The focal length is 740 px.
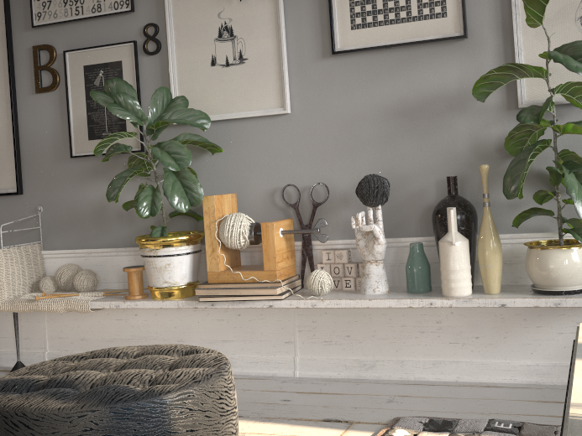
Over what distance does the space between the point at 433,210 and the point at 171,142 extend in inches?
43.8

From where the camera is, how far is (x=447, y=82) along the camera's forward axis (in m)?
2.98

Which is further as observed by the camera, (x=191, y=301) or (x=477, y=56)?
(x=191, y=301)

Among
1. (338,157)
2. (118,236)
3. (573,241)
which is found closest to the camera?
(573,241)

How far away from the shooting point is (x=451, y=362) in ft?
10.0

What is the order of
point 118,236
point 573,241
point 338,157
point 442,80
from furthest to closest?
1. point 118,236
2. point 338,157
3. point 442,80
4. point 573,241

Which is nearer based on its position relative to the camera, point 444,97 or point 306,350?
point 444,97

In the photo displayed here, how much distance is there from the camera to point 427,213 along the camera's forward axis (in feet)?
10.0

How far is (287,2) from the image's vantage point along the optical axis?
3.23 metres

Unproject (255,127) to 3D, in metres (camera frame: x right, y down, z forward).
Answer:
(-0.16, -0.41, 3.34)

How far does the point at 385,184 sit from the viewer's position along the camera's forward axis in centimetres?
294

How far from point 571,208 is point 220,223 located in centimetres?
143

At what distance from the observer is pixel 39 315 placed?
389cm

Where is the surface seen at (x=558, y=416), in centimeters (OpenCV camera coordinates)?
(92, 68, 253)

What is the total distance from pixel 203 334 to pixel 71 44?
1.56 m

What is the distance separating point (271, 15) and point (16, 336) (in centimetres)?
204

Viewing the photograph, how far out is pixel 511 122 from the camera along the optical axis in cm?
290

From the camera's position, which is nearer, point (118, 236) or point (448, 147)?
point (448, 147)

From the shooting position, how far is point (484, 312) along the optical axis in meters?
3.00

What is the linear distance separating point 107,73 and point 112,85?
500 millimetres

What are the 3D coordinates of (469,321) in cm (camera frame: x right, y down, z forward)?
(73, 42, 303)

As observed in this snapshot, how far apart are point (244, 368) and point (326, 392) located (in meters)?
0.53

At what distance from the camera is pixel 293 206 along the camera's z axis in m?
3.25
